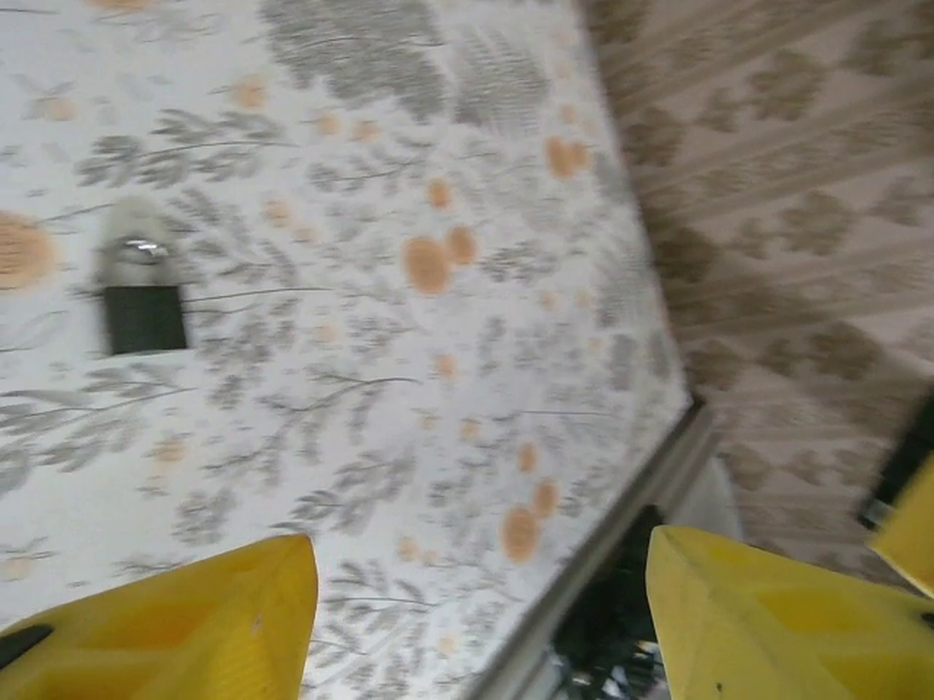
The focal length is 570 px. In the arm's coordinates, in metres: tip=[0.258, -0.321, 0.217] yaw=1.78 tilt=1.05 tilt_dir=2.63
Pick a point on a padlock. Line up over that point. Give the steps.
Padlock: pixel (145, 318)
Going straight down, the gripper lands at: (103, 527)
Offset right in the picture ≈ -0.001 m
Offset up in the picture ≈ 0.084 m
Picture right, in the arm's axes = (cos(yaw), sin(yaw)) = (cos(1.78), sin(1.78)) = (-0.208, 0.978)
Picture up, in the arm's axes = (-sin(yaw), cos(yaw)) = (-0.978, -0.208)
Move = offset right × picture right + offset up × picture up = -0.001 × (-0.208, 0.978) + 0.084 × (-0.978, -0.208) = (-0.082, -0.018) m
Target = tip + move = (0.258, -0.321) + (-0.082, -0.018) = (0.176, -0.339) m
Length of the move = √((-0.082)² + (-0.018)²) = 0.084 m
Lined up already (within 0.02 m)? 0.084 ≥ 0.02, so no
